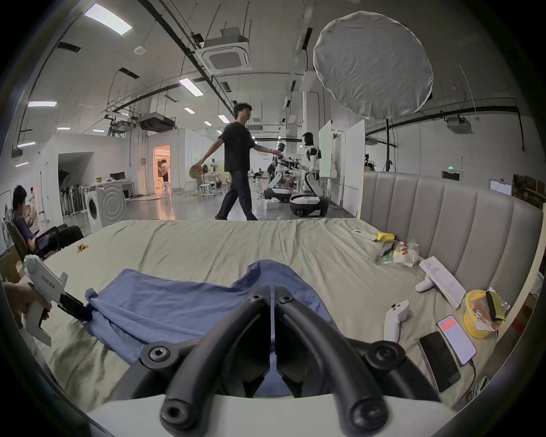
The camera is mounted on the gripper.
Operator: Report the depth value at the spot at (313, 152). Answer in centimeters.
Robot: 259.5 cm
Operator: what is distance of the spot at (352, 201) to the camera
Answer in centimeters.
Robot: 285.2 cm
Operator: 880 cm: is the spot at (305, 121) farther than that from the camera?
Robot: no
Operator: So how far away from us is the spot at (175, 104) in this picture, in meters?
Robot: 5.273 m
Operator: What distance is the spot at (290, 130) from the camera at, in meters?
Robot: 6.849 m
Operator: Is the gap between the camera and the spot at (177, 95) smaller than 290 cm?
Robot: no
